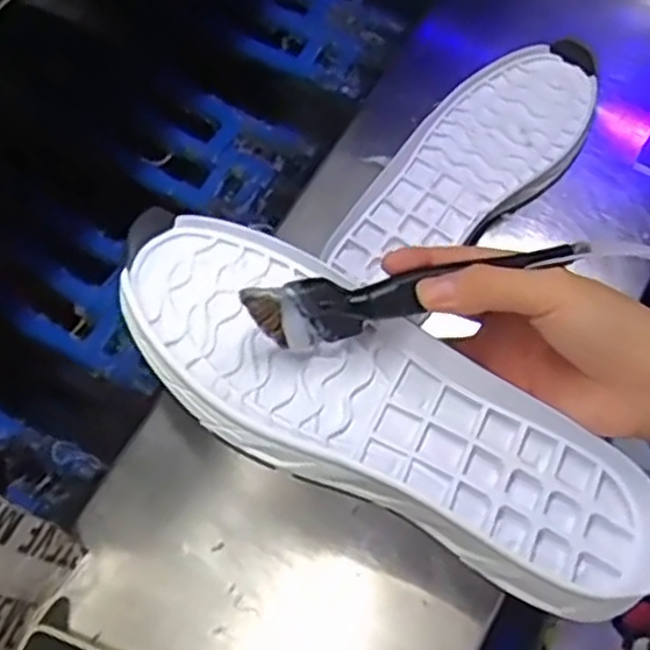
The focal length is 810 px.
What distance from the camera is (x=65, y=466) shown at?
55.4 cm

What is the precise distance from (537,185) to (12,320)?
383 millimetres

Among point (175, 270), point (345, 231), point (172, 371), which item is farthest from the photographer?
point (345, 231)

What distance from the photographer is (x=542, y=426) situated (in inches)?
14.37

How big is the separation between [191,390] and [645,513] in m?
0.20

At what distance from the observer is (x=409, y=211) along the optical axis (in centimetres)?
55.1

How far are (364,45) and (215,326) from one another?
0.38 m

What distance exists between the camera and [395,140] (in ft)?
1.94

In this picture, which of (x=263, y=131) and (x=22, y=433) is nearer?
(x=22, y=433)

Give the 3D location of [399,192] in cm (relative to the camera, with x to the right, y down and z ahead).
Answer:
(5.2, -9.2, 55.7)

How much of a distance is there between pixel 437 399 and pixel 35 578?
9.81 inches

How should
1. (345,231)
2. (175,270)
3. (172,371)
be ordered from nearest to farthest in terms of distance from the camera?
(172,371) < (175,270) < (345,231)

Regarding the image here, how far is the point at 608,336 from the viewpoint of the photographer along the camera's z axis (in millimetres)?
339

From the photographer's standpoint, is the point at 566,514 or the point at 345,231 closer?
the point at 566,514

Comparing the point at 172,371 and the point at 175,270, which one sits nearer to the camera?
the point at 172,371

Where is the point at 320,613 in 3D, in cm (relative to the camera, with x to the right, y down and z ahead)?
(-0.2, 16.3, 46.9)

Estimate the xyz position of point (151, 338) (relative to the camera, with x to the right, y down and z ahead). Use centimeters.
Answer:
(-7.2, 0.5, 34.8)

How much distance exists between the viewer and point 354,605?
0.47m

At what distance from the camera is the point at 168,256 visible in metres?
0.38

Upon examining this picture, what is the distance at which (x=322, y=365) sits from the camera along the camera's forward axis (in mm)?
370

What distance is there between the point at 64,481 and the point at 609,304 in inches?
14.94

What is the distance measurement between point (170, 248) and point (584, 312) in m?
0.19

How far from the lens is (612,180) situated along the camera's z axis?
1.828ft
